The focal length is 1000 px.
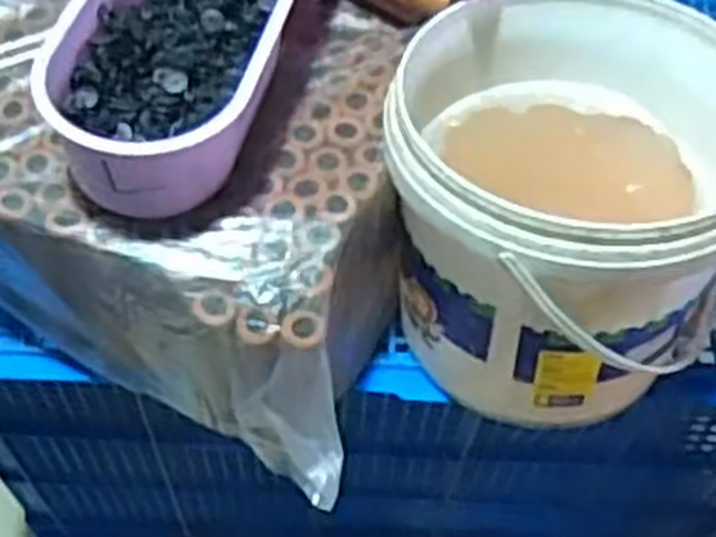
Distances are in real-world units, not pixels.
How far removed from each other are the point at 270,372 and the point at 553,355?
0.683ft

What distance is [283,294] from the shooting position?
0.654 metres

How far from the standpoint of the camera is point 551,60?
2.711ft

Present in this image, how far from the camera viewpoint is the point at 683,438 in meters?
0.940

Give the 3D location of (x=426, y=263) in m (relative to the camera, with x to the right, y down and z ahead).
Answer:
(0.049, -0.004, 0.743)

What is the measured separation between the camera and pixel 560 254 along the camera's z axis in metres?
0.630

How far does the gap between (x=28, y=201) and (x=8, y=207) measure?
0.014 meters

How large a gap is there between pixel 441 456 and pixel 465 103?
0.347 meters

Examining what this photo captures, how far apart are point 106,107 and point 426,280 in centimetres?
26.8

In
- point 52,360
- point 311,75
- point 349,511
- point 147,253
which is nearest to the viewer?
point 147,253

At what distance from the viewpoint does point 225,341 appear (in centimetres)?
66.5

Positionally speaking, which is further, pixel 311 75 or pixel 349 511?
pixel 349 511

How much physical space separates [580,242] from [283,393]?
0.713 ft

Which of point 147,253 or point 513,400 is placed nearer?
point 147,253

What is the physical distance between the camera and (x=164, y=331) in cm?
69.8

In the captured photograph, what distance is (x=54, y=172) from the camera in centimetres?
69.1

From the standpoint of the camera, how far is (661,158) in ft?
2.682

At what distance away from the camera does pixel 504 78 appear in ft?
2.752

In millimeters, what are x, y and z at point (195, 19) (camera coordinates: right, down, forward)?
(-119, -182, 716)

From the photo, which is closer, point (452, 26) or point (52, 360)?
point (452, 26)

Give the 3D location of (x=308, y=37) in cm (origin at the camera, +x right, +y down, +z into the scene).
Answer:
(-4.1, -18.8, 80.4)

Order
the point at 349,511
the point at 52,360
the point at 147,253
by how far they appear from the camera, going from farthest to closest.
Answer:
the point at 349,511, the point at 52,360, the point at 147,253

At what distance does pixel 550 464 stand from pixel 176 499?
0.424 m
